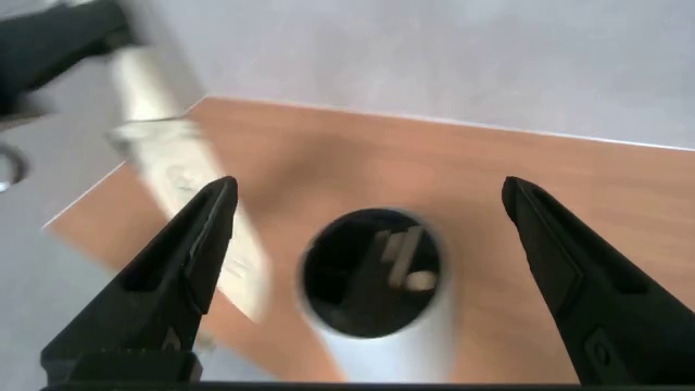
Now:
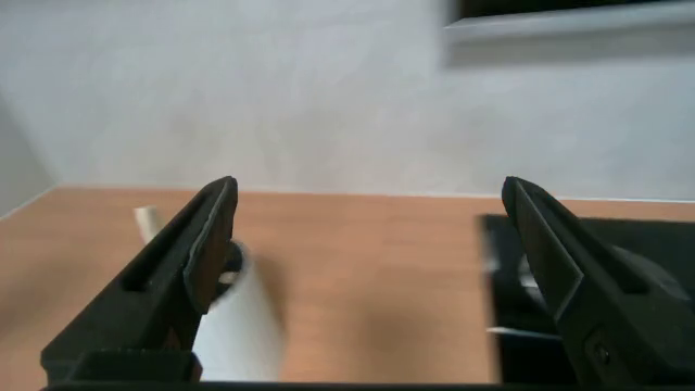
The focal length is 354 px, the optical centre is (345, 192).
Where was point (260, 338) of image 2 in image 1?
[448, 350]
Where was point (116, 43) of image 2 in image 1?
out of view
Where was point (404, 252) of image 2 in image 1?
[626, 232]
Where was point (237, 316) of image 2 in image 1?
[433, 337]
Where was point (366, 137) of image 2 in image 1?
[589, 56]
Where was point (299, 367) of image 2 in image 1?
[478, 371]
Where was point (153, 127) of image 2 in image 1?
[297, 36]
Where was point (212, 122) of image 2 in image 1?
[366, 30]
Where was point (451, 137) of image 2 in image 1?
out of view
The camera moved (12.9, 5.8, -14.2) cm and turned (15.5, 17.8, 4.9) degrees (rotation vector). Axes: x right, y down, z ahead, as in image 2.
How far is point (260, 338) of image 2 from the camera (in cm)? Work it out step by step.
In image 1: (448, 350)
Lens distortion: small
With the camera's turn undone = (448, 350) rotated by (-15.5, -17.8, -4.9) degrees = (361, 465)
Shift in y = 465 - 338 = 127 px
Pixels from centre = 465 - 192 = 273 px
Depth = (focal length * move down - pixels from centre * move ahead) / shift = (354 * 5.8 - 273 * (-14.2)) / 127 = (2053.2 - (-3876.6)) / 127 = 5929.8 / 127 = 46.7 cm
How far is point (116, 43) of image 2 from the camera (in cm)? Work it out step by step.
In image 1: out of view, so can't triangulate
Estimated depth: about 83.5 cm
